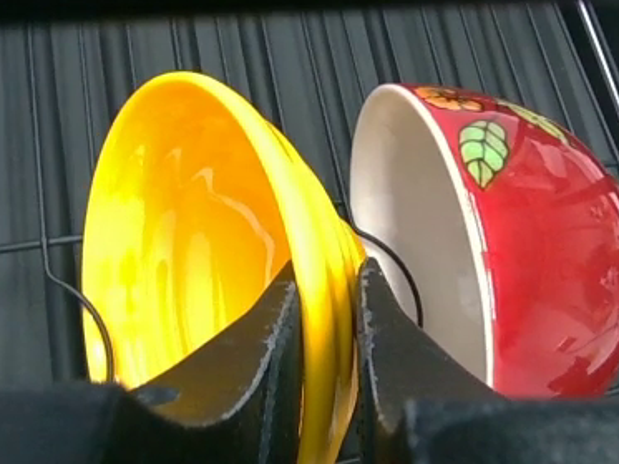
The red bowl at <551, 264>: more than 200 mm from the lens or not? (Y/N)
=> N
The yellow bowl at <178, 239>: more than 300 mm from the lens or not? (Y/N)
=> N
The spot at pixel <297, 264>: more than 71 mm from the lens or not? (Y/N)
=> Y
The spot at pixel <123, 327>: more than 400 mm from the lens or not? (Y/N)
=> N
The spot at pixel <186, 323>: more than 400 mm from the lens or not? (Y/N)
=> N
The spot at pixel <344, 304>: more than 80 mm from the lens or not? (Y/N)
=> Y
